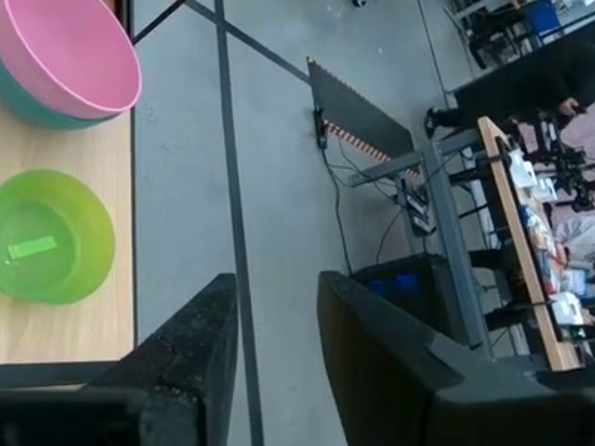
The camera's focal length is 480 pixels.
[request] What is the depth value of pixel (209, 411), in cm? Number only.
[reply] 6.3
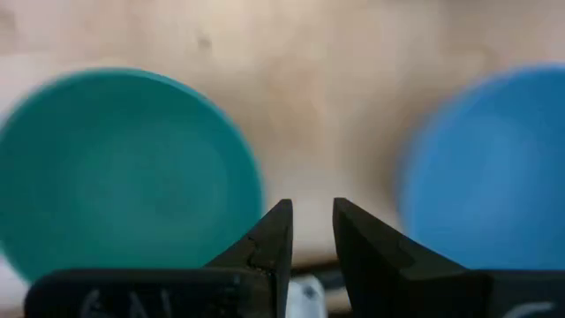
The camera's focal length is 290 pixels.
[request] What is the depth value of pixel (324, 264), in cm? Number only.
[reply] 25.2
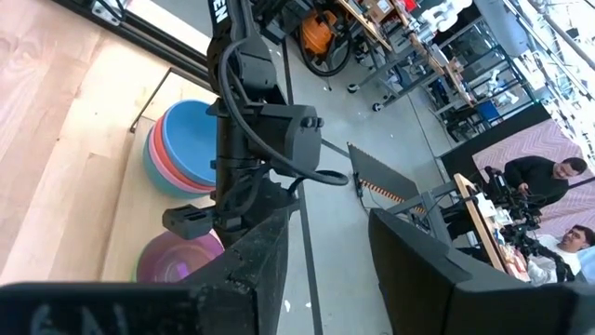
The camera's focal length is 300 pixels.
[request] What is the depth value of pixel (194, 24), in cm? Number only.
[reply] 227.6
